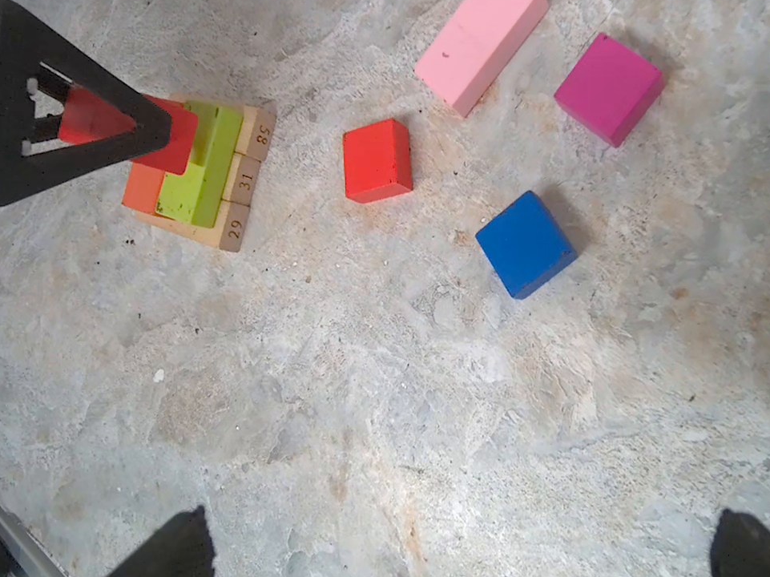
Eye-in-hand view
- Which horizontal direction in the image must a gripper holding the red cube at column 376, row 147 go to deliver it to the magenta cube at column 610, row 87, left or right?
A. right B. left
- A
- From the camera's view, a person staring at the blue cube at column 525, row 244 hears 'look at the red cube at column 376, row 147'. Which way do they turn, right or left?
A. right B. left
- B
- Sweeping upward from the bottom border of the picture, would the magenta cube at column 610, row 87 be reached before the blue cube at column 525, row 244?
A. no B. yes
- A
